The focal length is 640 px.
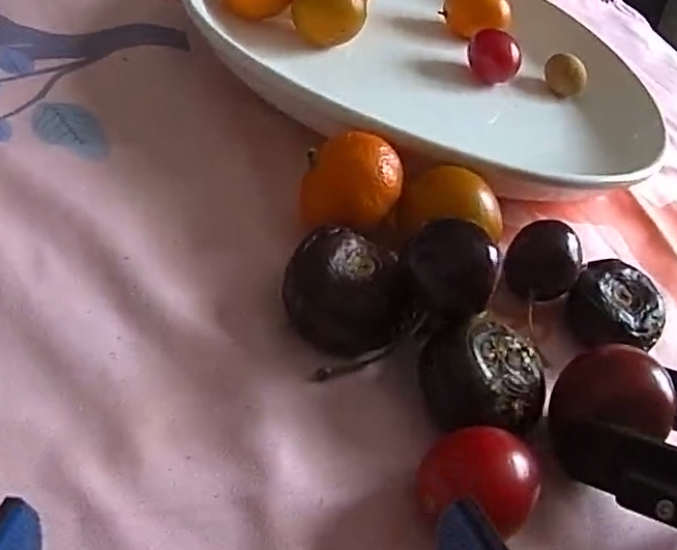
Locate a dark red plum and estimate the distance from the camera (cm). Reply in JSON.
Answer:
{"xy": [610, 396], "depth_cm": 16.7}

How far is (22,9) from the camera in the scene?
0.287 metres

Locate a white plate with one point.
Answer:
(442,125)

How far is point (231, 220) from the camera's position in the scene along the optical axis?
0.702 feet

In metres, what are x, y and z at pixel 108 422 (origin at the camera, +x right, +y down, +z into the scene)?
(-0.059, 0.037, 0.152)

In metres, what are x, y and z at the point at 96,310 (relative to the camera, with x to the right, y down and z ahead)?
(-0.069, 0.010, 0.174)

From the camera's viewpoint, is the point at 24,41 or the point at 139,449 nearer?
the point at 139,449

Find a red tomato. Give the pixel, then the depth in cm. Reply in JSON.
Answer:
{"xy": [478, 478], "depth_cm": 14.4}

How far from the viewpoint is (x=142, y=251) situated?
0.194 m

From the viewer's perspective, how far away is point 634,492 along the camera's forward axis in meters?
0.139

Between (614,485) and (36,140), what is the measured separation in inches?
8.88

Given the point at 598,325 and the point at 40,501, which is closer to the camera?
the point at 40,501

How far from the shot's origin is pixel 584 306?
0.211 meters

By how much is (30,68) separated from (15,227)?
106 mm

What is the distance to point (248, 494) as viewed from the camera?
0.149 meters

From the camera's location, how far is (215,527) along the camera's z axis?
141 millimetres

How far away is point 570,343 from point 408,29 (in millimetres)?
215

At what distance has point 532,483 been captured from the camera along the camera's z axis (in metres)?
0.147

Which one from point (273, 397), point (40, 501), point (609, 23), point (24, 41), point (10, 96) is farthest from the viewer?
point (609, 23)

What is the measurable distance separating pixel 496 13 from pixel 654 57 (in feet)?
0.698
